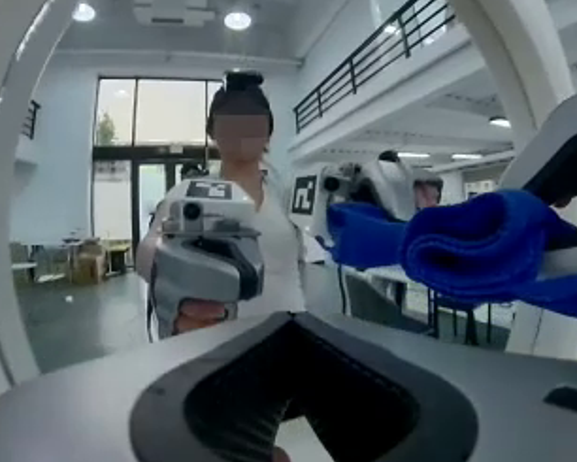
What distance is the surface at (x=434, y=257) from the camera at (m)?
=> 0.121
How far is the surface at (x=229, y=278) from the surface at (x=434, y=257) (m)?
=> 0.148
I want the depth gap: how far behind the surface at (x=517, y=372) is the surface at (x=51, y=95) (m)?
=> 4.442
Depth reading at the surface at (x=485, y=398) (m)?
=> 0.054
At what distance from the camera does the surface at (x=521, y=48) appear (m)?
=> 0.203
At what distance from the camera does the surface at (x=436, y=231) appear (m)?
=> 0.119
